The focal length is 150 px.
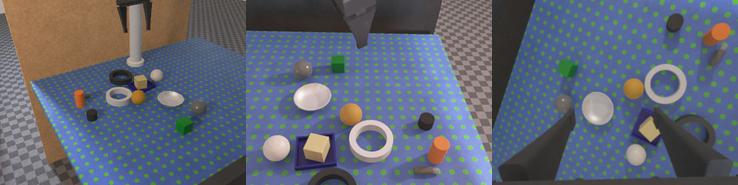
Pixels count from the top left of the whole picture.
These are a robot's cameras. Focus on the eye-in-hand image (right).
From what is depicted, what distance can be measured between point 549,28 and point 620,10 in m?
0.239

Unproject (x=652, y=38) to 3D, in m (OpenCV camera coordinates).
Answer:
(0.103, -0.148, 0.410)

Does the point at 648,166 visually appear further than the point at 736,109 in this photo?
Yes

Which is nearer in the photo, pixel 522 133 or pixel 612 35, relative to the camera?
pixel 612 35

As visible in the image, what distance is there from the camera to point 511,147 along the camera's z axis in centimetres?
58.8

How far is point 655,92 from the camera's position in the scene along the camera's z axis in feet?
1.391

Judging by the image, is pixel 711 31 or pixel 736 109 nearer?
pixel 711 31

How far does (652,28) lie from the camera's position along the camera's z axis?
0.406 meters

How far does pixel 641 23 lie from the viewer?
41.2 cm

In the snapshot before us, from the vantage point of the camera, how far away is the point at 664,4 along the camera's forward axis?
0.392 metres

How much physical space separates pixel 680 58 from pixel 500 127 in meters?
0.698

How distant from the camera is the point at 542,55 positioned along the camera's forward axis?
0.504 metres

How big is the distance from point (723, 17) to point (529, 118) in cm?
66.9

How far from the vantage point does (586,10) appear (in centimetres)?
44.7

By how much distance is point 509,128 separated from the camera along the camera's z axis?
579 mm

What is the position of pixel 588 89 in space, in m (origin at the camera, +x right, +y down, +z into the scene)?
(-0.084, -0.010, 0.475)

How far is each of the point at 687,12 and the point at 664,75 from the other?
0.169 m
